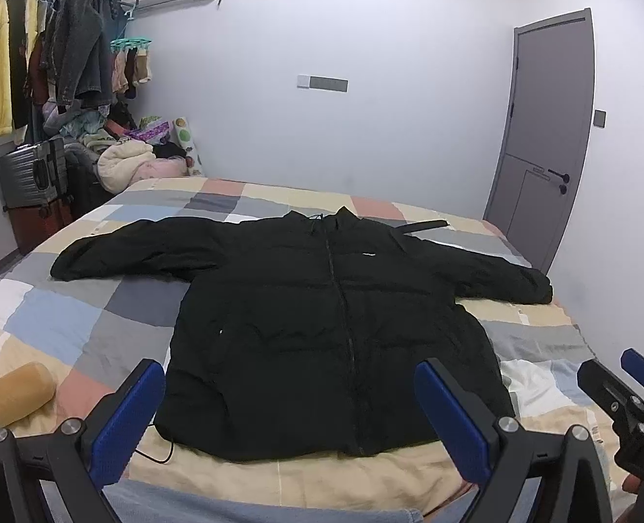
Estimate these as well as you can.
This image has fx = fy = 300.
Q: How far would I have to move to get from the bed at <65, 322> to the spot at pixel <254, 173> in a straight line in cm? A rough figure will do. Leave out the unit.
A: 190
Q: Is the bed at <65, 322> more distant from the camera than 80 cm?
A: Nope
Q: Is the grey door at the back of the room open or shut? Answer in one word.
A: Shut
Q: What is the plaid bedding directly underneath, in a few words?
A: A black jacket
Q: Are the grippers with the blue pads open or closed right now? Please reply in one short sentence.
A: The grippers are open.
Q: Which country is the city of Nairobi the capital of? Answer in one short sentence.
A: Nairobi is the capital of Kenya.
